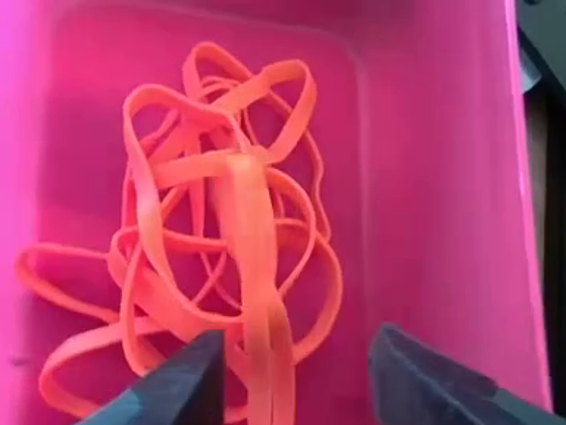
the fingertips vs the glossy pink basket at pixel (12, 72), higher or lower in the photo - lower
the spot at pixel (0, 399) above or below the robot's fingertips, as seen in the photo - below
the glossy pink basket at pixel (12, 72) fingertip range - 12.2 cm
